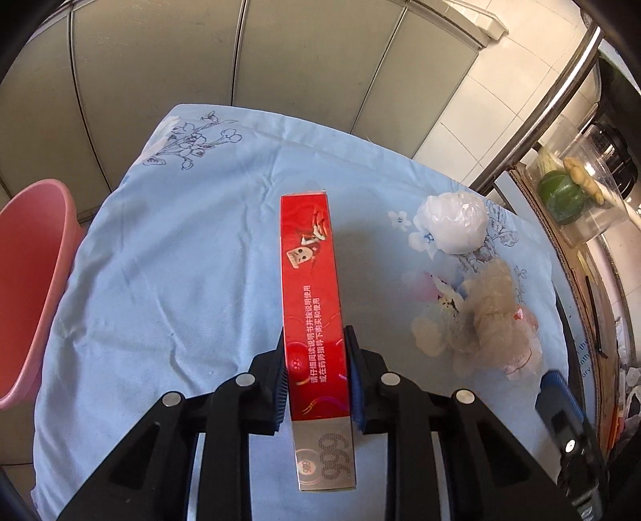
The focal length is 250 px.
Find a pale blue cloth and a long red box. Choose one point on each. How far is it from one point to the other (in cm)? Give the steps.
Pale blue cloth: at (172, 297), depth ≈ 12.9 cm
Long red box: at (315, 342), depth ≈ 9.3 cm
Gap across the image ≈ 8.7 cm
Depth gap = 12.9 − 9.3 = 3.6 cm
Distance = √(gap across the image² + depth gap²) = √(8.7² + 3.6²) = 9.4 cm
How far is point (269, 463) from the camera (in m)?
0.103
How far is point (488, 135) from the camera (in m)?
0.622
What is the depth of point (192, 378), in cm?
11.3
